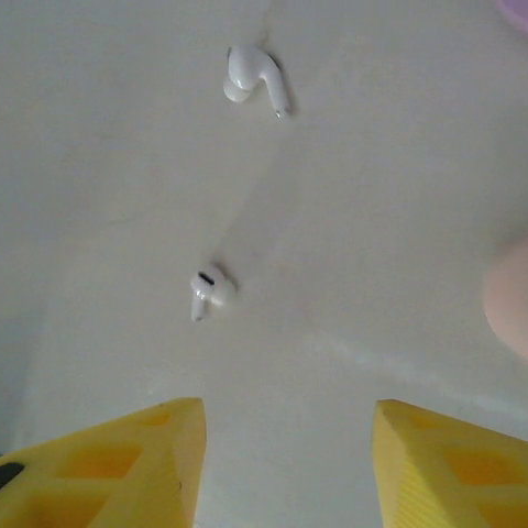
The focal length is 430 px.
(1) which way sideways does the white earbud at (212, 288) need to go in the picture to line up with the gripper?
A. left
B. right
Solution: B. right
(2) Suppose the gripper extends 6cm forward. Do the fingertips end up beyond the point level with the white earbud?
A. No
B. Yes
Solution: A. No
